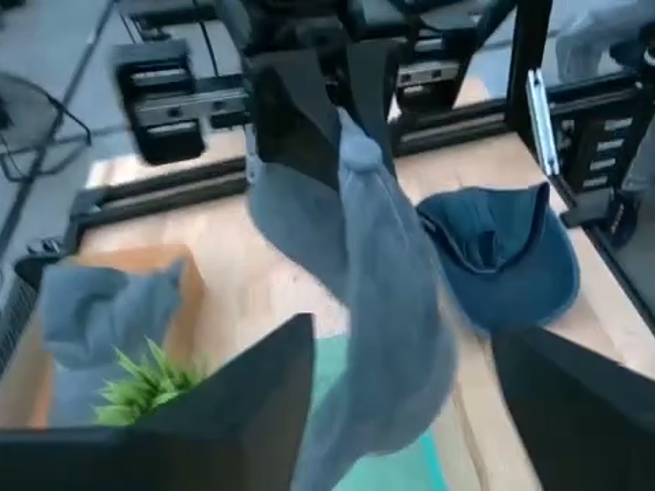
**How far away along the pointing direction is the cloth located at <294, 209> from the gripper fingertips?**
About 5 in, forward only.

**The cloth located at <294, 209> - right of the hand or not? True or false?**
false

